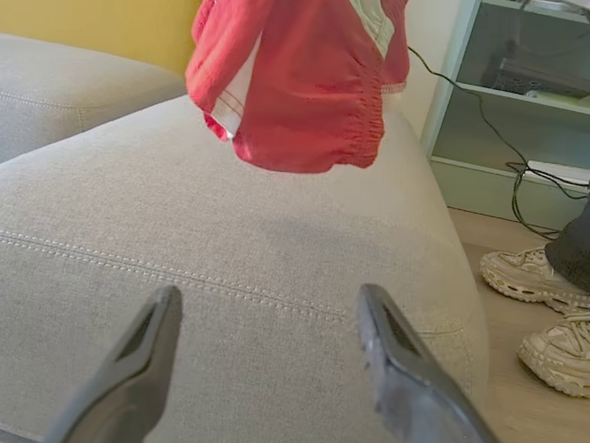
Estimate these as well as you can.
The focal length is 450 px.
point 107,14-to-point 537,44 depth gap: 0.3 m
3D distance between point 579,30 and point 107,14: 1.5 m
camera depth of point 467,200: 1.7 m
